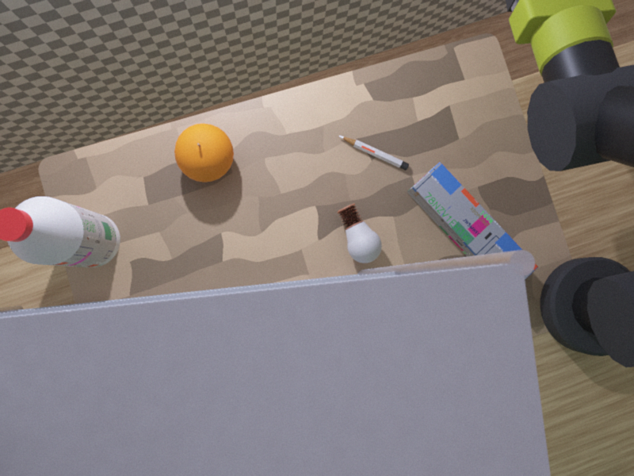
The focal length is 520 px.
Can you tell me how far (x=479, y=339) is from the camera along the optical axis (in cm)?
20.2

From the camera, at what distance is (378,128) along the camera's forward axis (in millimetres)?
693

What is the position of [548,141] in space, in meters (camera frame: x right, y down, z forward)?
(0.246, -0.102, 0.555)

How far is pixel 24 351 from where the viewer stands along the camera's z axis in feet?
0.635

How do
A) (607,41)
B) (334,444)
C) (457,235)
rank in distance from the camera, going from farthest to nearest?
1. (457,235)
2. (607,41)
3. (334,444)

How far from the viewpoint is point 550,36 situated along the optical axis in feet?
1.833

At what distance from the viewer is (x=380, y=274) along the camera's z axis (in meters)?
0.434

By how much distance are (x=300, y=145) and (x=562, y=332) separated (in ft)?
1.327

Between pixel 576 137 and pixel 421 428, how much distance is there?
410 mm

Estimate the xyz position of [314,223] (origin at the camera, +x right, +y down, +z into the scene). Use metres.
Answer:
(-0.004, -0.019, 0.679)

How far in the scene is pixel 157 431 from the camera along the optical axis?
0.636 feet

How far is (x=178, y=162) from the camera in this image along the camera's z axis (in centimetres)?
62.8

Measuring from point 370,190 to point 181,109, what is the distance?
861 millimetres

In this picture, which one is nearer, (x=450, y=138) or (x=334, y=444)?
(x=334, y=444)

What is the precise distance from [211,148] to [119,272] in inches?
7.89

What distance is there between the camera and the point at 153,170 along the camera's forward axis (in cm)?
67.4

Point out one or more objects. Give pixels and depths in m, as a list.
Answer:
- box [460,215]: 0.650 m
- pencil [377,153]: 0.681 m
- bottle [59,233]: 0.511 m
- bulb [360,236]: 0.641 m

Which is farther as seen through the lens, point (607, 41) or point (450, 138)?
point (450, 138)
